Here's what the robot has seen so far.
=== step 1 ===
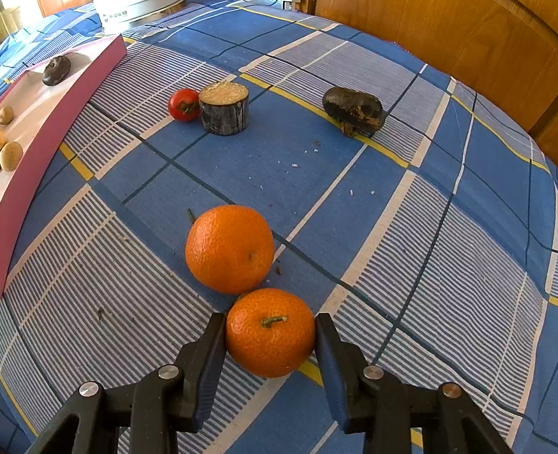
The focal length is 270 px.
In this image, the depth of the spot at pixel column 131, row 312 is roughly 12 centimetres.
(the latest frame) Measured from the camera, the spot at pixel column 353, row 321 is 13 centimetres away.
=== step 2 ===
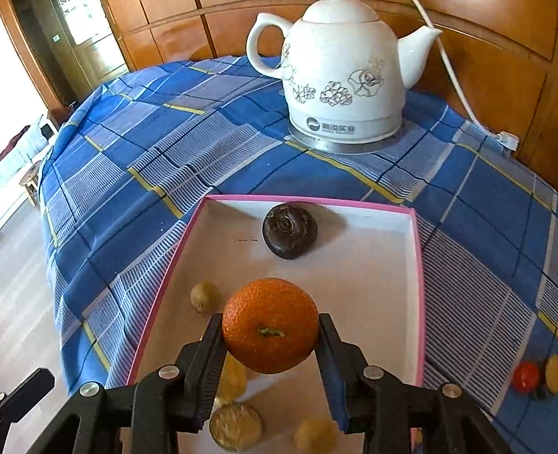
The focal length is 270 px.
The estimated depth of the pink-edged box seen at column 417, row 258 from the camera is 18 centimetres.
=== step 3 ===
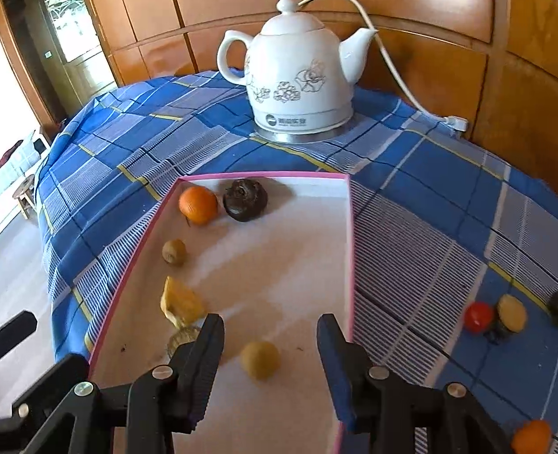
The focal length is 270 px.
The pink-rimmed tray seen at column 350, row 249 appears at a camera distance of 20 centimetres.
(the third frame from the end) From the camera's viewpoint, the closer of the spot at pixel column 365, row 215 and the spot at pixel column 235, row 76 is the spot at pixel column 365, row 215.
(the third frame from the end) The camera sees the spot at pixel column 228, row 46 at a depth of 25 centimetres.
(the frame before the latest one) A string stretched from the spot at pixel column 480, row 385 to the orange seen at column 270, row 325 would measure 18 centimetres.
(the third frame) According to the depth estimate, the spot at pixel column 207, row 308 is 21 centimetres from the camera.
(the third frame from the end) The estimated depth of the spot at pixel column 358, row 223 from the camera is 16 centimetres.
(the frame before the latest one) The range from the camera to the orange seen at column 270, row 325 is 10 centimetres.
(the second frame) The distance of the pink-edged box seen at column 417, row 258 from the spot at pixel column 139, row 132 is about 49 centimetres.
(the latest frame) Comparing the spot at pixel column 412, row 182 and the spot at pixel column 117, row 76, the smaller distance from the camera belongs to the spot at pixel column 412, row 182.
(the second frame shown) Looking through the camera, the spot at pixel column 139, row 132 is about 44 centimetres away.
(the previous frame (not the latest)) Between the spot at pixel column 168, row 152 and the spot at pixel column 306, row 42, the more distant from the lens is the spot at pixel column 168, row 152.
